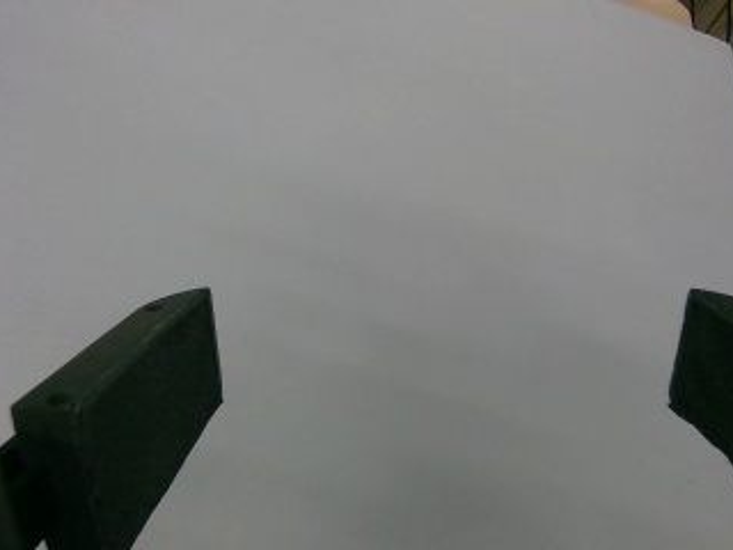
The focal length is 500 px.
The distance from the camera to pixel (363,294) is 17 cm.
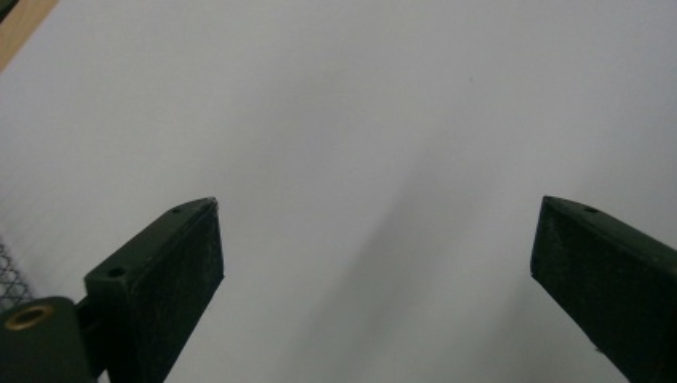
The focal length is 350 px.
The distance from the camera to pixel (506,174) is 16 cm.
